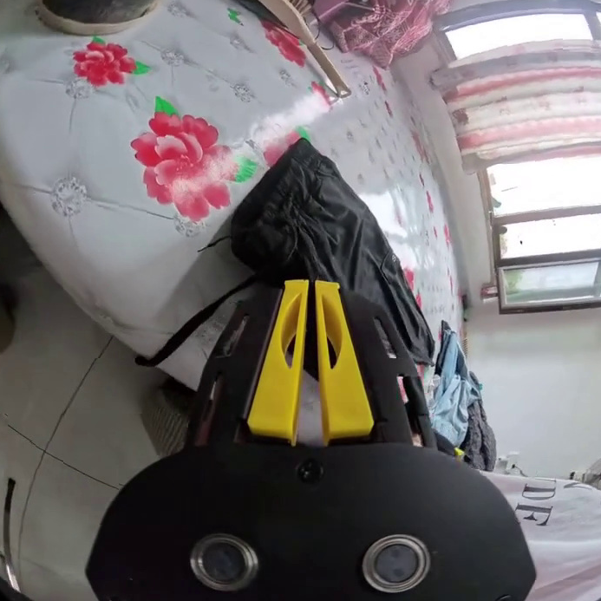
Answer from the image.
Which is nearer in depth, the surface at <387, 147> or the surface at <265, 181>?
surface at <265, 181>
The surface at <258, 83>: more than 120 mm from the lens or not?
yes
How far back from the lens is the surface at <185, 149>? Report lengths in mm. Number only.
221
